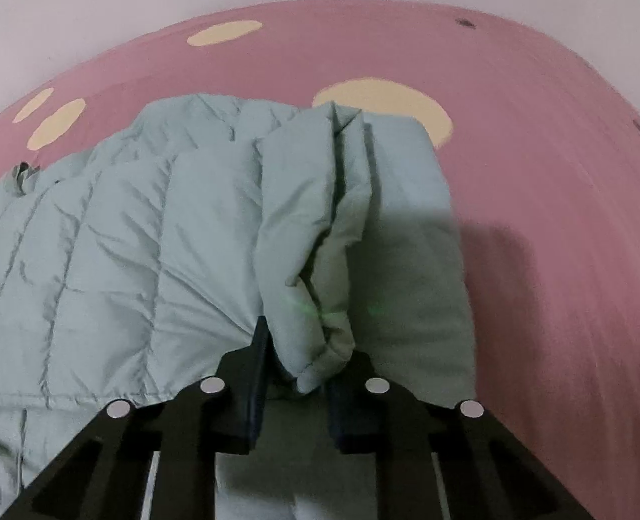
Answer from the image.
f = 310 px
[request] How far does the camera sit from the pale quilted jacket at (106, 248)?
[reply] About 135 mm
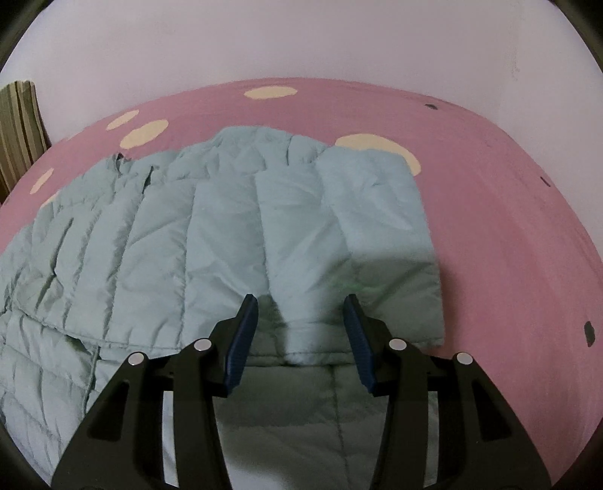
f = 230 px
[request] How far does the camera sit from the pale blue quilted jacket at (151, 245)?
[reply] About 156 mm
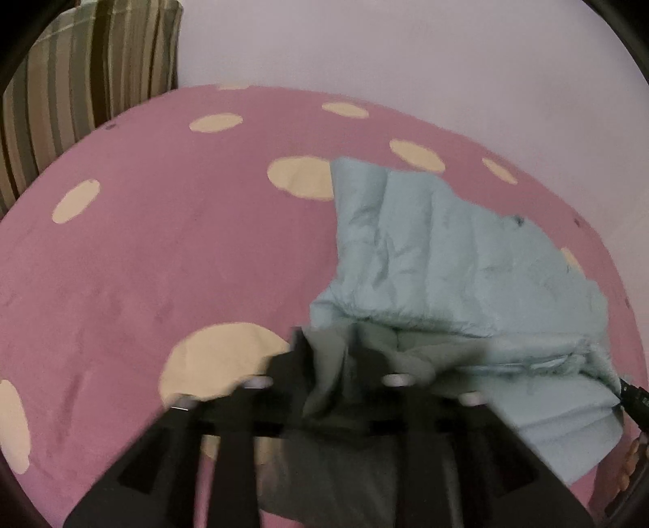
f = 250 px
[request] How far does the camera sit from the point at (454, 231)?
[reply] About 204 mm
